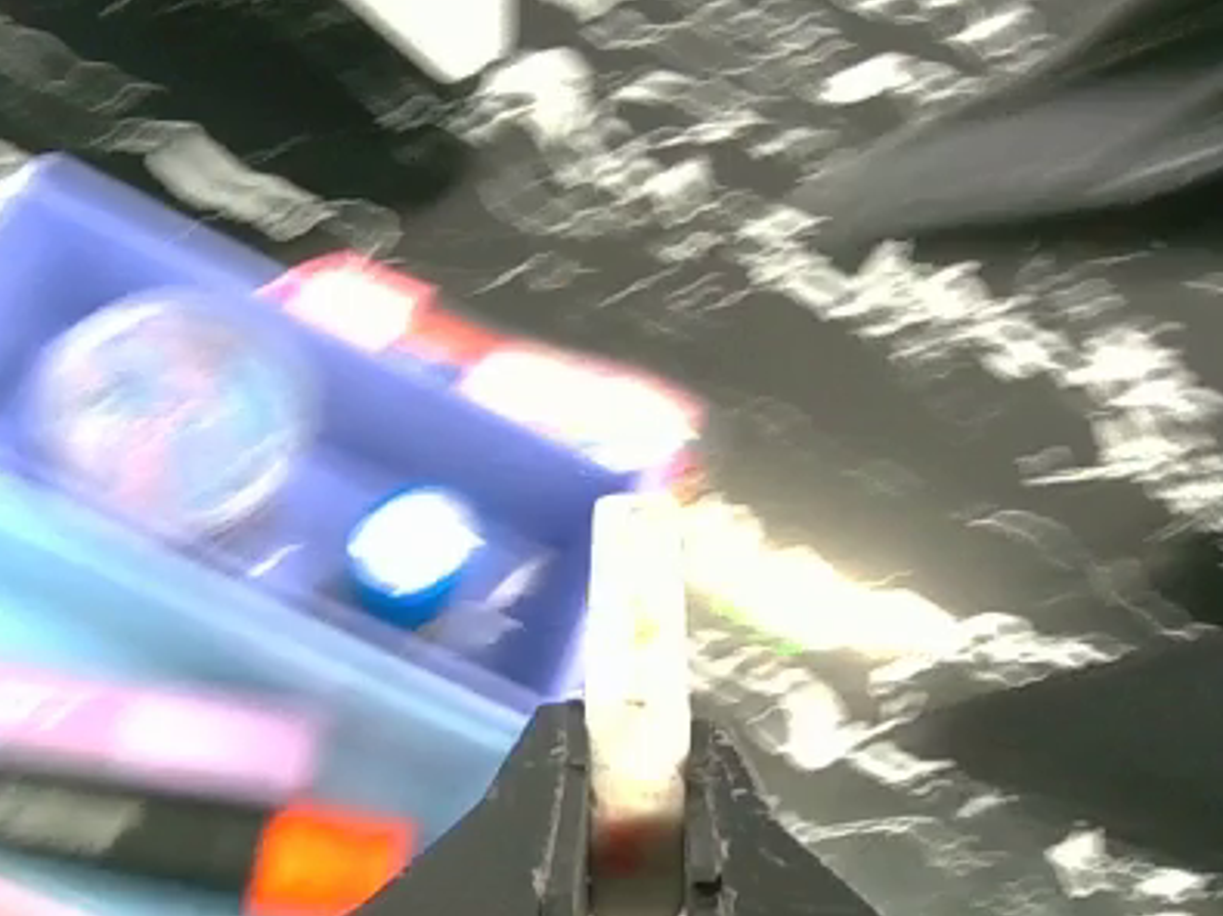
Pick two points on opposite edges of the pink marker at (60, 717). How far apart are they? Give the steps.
Actual size ~ 2.1 cm
Edges: (53, 761), (68, 675)
Size in the image = sqrt((68 - 53)**2 + (761 - 675)**2) = 87 px
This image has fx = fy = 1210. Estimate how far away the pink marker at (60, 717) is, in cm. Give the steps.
Distance = focal length * actual size / size in the image = 1210 * 2.1 / 87 = 29.2 cm
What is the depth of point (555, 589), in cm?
35.2
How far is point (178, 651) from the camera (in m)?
0.303
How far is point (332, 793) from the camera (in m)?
0.324
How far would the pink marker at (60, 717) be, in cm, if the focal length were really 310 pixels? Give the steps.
Distance = focal length * actual size / size in the image = 310 * 2.1 / 87 = 7.5 cm
